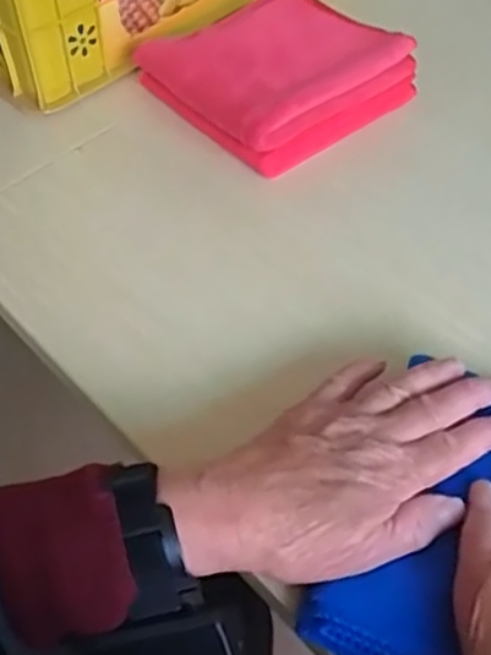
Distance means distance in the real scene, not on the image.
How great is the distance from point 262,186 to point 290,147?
3.8 cm

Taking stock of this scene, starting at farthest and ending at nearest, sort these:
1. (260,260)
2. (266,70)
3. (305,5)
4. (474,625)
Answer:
1. (305,5)
2. (266,70)
3. (260,260)
4. (474,625)

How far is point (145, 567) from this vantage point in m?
0.351

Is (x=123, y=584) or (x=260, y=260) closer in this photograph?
(x=123, y=584)

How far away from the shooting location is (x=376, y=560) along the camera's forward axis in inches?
14.56

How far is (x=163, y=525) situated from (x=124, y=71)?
475 millimetres

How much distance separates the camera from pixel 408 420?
404 millimetres

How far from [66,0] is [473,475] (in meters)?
0.476

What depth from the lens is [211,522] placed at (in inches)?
13.93

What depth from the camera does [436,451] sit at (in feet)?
1.302

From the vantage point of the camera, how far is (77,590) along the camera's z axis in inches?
13.88

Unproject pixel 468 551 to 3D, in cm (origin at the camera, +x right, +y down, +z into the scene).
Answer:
(9.8, 9.8, 37.0)

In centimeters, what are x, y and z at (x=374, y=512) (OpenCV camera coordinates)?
(5.6, 8.2, 36.5)

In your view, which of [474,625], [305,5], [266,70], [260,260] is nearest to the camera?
[474,625]

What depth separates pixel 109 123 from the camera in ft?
2.094

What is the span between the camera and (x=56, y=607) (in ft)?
1.166

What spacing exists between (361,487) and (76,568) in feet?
0.442

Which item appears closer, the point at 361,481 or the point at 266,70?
the point at 361,481

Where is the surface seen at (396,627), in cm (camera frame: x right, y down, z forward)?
(6.4, 12.9, 36.2)

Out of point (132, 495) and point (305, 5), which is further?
point (305, 5)

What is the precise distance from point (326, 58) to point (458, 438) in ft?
1.109

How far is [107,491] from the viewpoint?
13.78 inches
